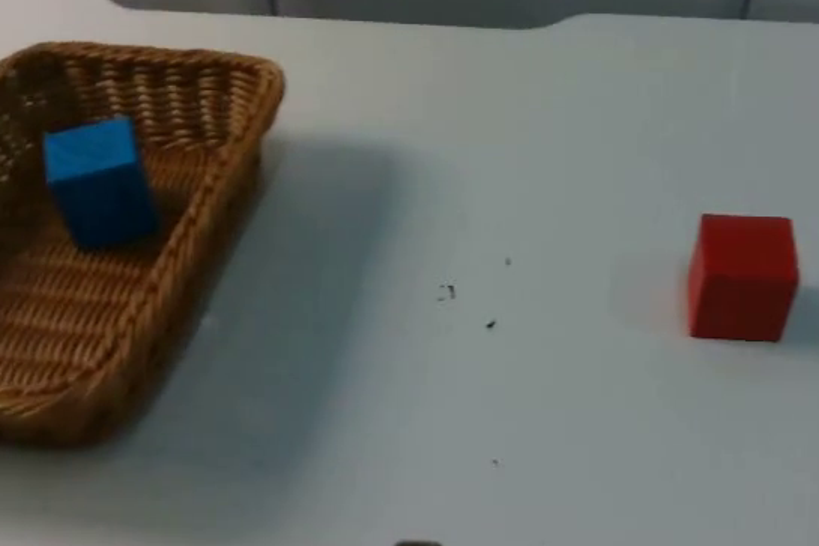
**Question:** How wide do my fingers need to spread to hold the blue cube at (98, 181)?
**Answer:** 5.1 cm.

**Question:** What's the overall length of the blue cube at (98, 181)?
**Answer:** 7.2 cm.

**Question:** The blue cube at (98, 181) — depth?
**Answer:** 52.4 cm.

